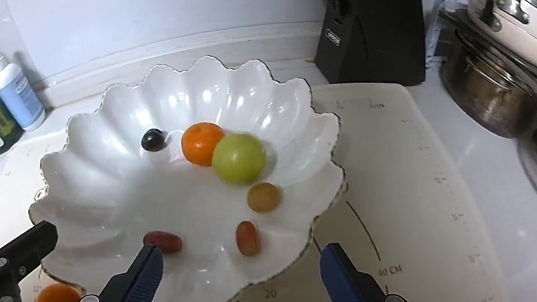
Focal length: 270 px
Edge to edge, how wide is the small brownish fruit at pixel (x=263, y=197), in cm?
2.9 centimeters

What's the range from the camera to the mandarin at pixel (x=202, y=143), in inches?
10.0 inches

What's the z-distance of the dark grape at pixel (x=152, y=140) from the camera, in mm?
284 millimeters

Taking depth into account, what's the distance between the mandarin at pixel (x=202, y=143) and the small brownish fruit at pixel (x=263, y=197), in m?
0.080 meters

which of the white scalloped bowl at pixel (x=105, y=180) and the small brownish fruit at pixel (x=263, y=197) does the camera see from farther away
The white scalloped bowl

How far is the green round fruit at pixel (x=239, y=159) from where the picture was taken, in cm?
23.3 centimeters

